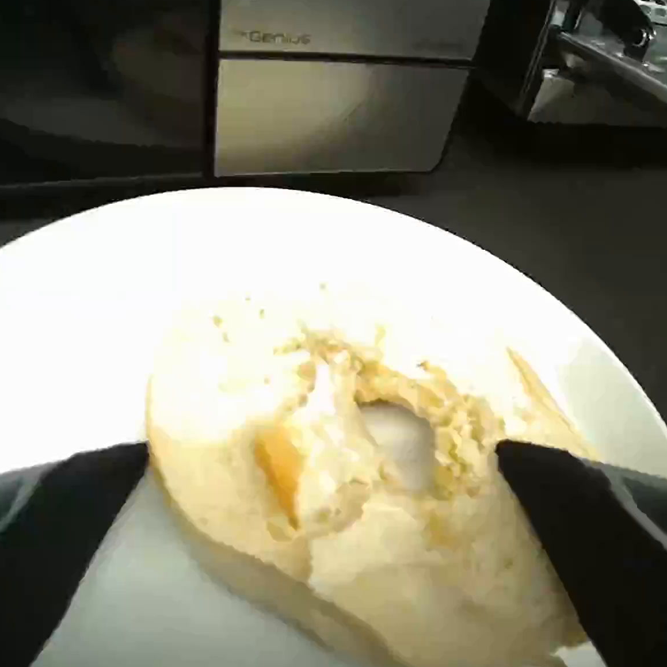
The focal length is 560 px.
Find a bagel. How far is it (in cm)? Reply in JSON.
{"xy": [423, 573], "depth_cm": 9.2}
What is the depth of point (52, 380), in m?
0.13
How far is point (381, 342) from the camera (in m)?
0.13
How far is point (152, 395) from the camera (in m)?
0.11
